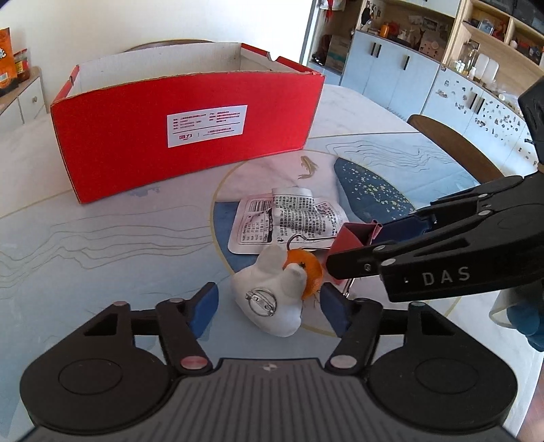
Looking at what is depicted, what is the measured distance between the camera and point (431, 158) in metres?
0.424

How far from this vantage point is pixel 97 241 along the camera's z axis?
185mm

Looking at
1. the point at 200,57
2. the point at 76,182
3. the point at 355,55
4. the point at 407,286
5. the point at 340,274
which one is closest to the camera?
the point at 407,286

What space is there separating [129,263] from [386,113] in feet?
2.082

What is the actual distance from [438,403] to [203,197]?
0.237m

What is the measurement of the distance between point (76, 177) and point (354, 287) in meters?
0.264

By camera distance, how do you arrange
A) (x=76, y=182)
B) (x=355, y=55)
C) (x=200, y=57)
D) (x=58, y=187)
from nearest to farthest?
(x=76, y=182)
(x=58, y=187)
(x=200, y=57)
(x=355, y=55)

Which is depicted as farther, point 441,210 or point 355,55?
point 355,55

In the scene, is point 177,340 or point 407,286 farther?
point 407,286

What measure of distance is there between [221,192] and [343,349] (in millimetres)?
208

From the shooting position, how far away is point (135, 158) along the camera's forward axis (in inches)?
8.18

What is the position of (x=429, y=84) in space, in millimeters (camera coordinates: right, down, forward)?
(1323, -1172, 1546)

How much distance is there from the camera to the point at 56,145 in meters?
0.269

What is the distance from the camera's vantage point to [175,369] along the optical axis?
56 millimetres

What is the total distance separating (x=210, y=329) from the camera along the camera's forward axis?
0.158m

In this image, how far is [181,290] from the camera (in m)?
0.173

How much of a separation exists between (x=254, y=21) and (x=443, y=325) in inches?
52.19

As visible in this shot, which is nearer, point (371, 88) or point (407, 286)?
point (407, 286)

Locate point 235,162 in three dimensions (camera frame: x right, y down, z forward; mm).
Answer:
(-38, -75, 286)

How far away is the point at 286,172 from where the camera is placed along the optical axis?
291 mm

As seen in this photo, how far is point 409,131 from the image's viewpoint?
49.9cm

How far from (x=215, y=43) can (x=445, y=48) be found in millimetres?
2126

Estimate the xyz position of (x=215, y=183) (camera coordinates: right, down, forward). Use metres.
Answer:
(-0.055, -0.045, 0.257)
